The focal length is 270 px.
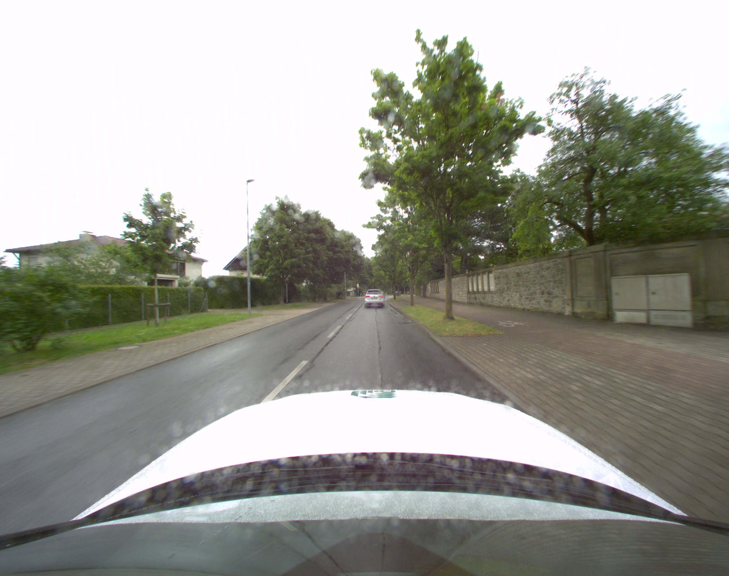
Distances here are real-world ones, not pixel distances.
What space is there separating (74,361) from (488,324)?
11303 mm

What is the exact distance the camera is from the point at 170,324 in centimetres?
1296

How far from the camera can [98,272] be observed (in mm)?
17958

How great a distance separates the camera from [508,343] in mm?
6788

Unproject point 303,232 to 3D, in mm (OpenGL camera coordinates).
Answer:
(-6264, 5049, -25824)

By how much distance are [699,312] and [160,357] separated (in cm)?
1387

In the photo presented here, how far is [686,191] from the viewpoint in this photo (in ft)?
22.6

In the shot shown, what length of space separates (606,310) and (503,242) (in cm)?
2178

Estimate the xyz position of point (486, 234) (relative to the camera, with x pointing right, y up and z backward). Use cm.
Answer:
(1067, 472, -2492)

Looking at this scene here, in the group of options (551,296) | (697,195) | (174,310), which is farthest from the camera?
(174,310)

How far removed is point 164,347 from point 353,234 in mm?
47977

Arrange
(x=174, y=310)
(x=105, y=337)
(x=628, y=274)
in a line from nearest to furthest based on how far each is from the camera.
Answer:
(x=628, y=274), (x=105, y=337), (x=174, y=310)

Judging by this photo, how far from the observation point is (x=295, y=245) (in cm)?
2498

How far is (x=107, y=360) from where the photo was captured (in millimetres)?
6096

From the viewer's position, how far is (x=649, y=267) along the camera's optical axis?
8.08 metres

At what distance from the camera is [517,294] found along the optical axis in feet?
45.8

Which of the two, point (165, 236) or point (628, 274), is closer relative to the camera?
point (628, 274)

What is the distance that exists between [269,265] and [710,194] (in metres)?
25.3

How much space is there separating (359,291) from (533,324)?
69.8 m

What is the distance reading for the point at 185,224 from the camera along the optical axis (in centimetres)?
1291

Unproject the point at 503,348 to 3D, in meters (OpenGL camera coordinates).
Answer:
(3.15, -1.43, -6.40)

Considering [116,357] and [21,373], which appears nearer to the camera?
[21,373]

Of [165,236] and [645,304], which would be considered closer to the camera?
[645,304]
